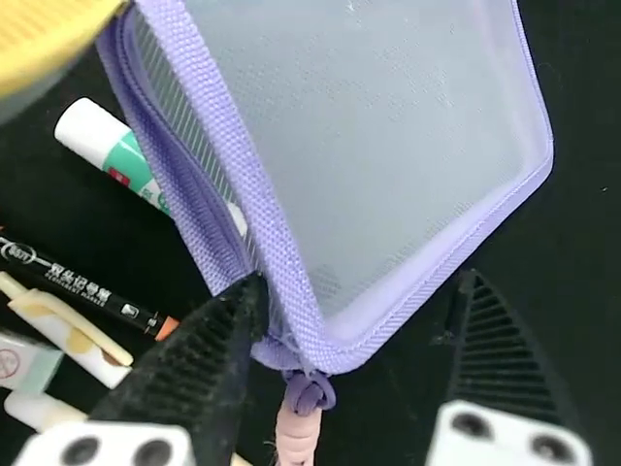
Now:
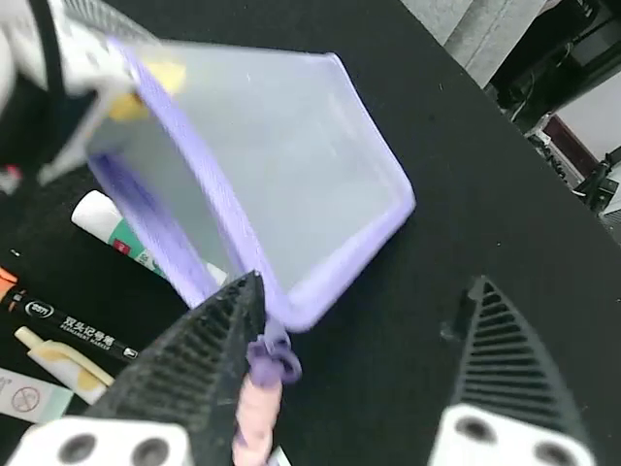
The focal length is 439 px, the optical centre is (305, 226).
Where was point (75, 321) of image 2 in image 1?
[62, 269]
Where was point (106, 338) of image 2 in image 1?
[100, 291]
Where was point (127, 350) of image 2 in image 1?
[126, 308]
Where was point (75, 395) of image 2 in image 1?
[64, 356]
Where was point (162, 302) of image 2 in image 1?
[170, 247]
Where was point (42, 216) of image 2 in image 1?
[20, 129]
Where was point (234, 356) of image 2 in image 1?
on the gripper
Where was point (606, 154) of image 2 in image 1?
out of view
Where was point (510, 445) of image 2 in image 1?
on the gripper
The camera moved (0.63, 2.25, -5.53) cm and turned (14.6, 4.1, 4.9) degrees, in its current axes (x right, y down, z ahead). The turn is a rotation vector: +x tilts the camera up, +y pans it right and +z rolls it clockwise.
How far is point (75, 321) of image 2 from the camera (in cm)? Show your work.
Same point in image 1: (62, 269)
Lens distortion: small
Without the rotation = (62, 269) rotated by (-14.6, -4.1, -4.9) degrees = (11, 417)
Shift in y = 417 - 321 = 96 px
Pixels from centre = 417 - 226 = 191 px
Depth = (focal length * move down - pixels from centre * move ahead) / shift = (439 * 2.25 - 191 * (-5.53)) / 96 = (987.75 - (-1056.23)) / 96 = 2043.98 / 96 = 21.3 cm
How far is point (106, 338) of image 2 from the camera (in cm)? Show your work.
Same point in image 1: (100, 291)
Lens distortion: small
Without the rotation = (100, 291) rotated by (-14.6, -4.1, -4.9) degrees = (54, 439)
Shift in y = 439 - 338 = 101 px
Pixels from centre = 439 - 226 = 213 px
Depth = (focal length * move down - pixels from centre * move ahead) / shift = (439 * 2.25 - 213 * (-5.53)) / 101 = (987.75 - (-1177.89)) / 101 = 2165.64 / 101 = 21.4 cm
